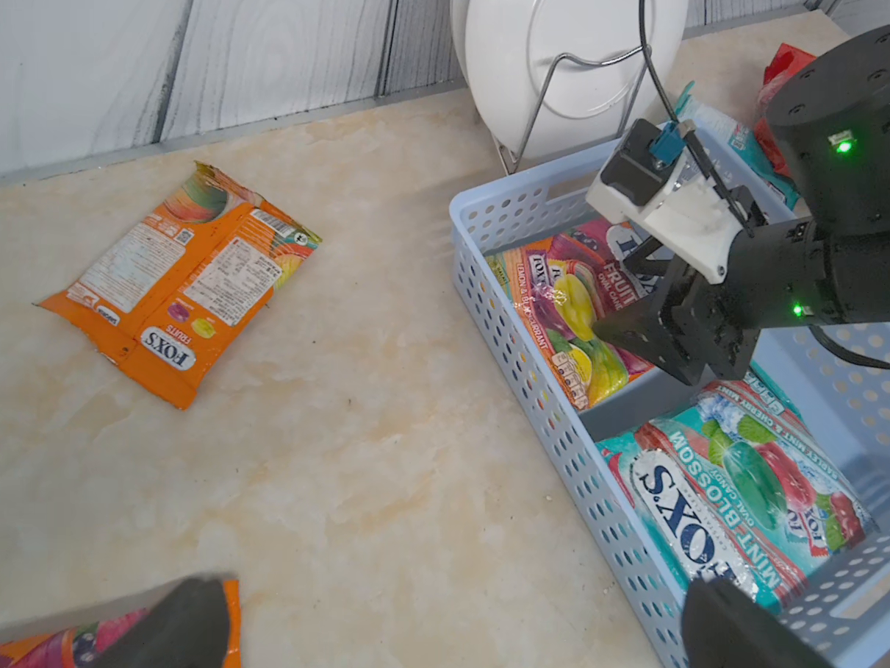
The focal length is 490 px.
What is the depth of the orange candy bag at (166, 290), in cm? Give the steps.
Physical size ≈ 15.9 cm
Opposite edges: (110, 360), (248, 190)
Size in the image = √((248 − 110)² + (360 − 190)²) = 219 px
Depth = focal length × physical size / size in the image = 490 × 15.9 / 219 = 35.6 cm
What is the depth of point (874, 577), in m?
0.30
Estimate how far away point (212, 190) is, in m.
0.41
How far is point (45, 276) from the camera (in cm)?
38.2
